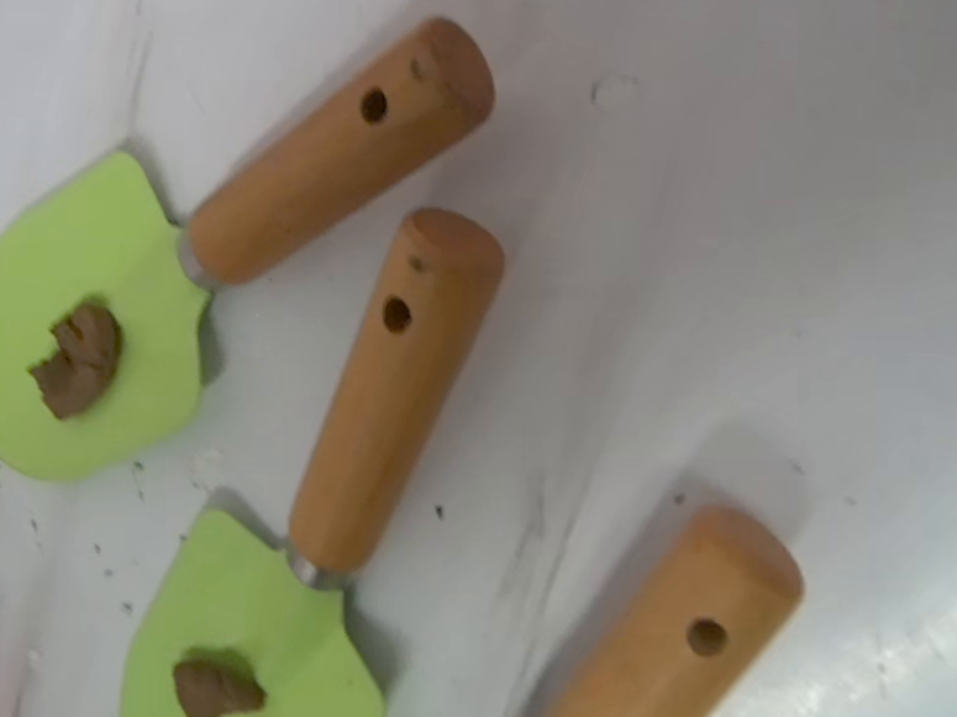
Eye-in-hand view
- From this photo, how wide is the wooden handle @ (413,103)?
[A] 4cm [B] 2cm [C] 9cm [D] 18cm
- [B] 2cm
